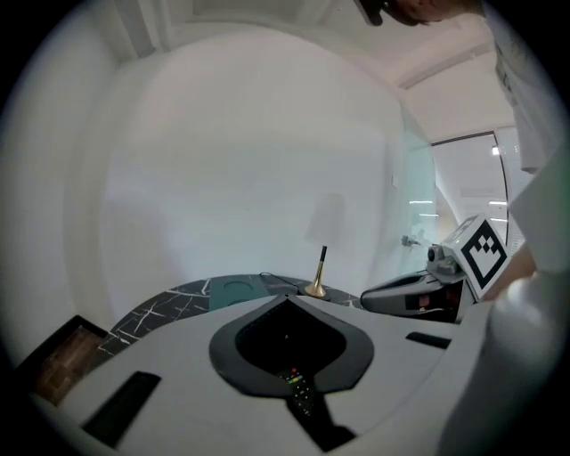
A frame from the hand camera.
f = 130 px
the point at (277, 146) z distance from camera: 57.5 centimetres
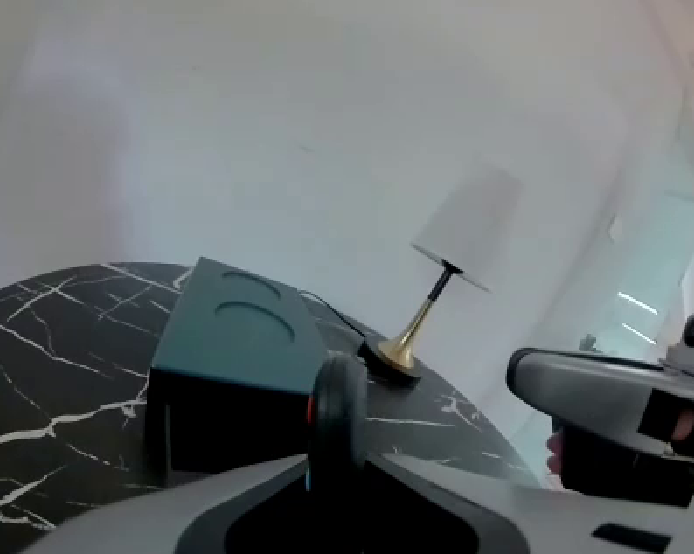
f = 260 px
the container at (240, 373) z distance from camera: 16.6 centimetres
